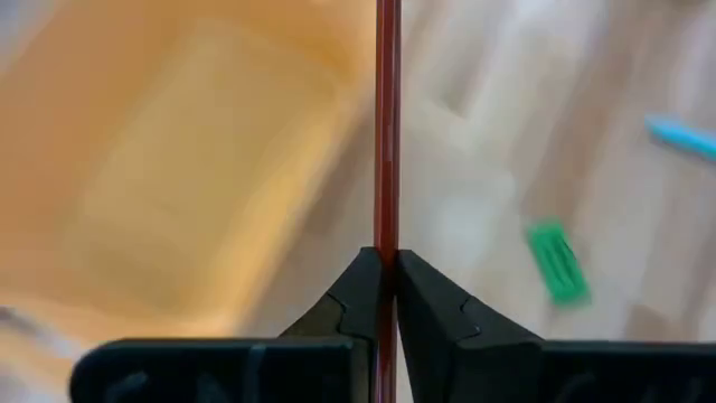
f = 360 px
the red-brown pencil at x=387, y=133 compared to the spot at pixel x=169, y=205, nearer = the red-brown pencil at x=387, y=133
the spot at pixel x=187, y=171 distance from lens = 217 millimeters
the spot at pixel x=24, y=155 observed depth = 193 millimeters
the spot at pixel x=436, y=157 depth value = 226 millimeters
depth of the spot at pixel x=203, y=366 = 34 millimeters
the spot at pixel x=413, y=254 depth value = 100 millimeters
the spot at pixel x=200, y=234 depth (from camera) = 208 millimeters
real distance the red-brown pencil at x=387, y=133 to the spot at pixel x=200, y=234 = 152 millimeters
